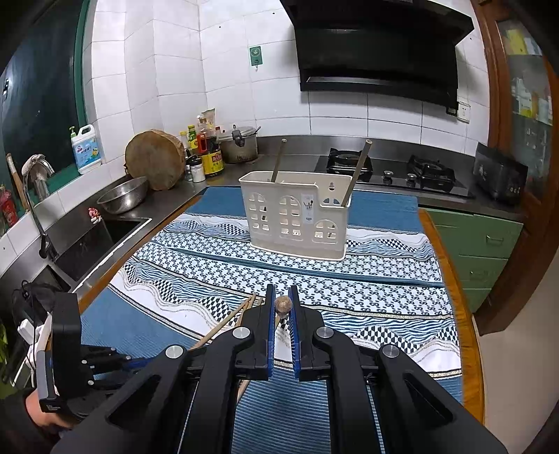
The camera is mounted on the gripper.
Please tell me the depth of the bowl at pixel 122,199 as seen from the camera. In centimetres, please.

72.3

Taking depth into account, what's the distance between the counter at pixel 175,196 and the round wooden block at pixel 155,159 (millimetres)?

222

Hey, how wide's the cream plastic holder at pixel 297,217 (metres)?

0.188

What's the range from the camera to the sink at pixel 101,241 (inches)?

27.3

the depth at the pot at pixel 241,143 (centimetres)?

100.5

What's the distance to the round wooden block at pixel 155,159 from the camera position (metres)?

0.830

